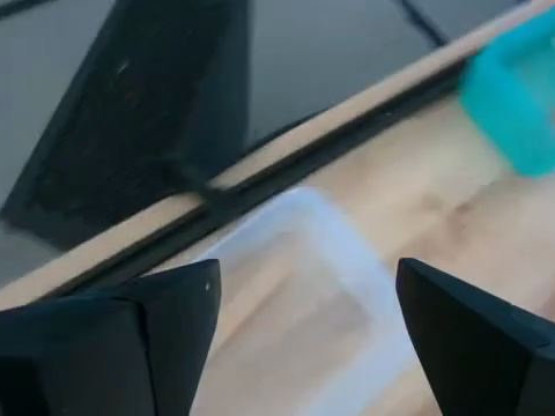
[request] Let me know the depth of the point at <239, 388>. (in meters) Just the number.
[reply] 0.268
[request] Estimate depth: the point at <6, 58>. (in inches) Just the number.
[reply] 51.4
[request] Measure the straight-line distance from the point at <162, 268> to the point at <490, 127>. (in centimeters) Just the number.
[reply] 31.5
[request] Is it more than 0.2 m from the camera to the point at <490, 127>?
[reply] yes
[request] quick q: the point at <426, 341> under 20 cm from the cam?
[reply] yes
